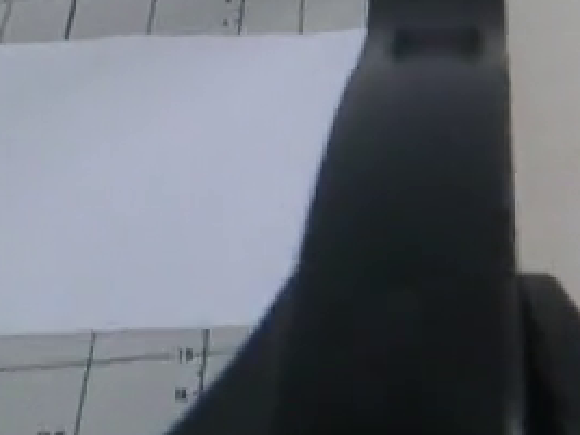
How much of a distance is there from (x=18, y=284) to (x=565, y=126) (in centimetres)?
17.5

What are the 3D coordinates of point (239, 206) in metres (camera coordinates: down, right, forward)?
(-0.003, -0.014, 0.314)

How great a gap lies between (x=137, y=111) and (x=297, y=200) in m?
0.067

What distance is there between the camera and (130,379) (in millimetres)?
293

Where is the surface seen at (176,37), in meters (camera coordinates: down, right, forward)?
(-0.060, -0.038, 0.357)

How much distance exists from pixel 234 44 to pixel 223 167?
49mm

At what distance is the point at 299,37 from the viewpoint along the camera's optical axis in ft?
1.127

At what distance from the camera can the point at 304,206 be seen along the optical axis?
12.15 inches

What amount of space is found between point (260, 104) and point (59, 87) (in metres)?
0.070

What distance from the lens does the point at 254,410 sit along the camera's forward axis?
0.287 feet

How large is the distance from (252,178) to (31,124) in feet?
0.263

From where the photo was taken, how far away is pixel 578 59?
0.358m

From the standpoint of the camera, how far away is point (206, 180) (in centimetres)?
32.2

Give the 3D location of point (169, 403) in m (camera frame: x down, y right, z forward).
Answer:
(0.046, -0.029, 0.286)

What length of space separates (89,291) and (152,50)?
0.285 ft

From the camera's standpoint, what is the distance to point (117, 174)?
0.331 meters

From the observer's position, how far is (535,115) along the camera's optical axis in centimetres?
35.0

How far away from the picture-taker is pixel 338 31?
1.117 feet
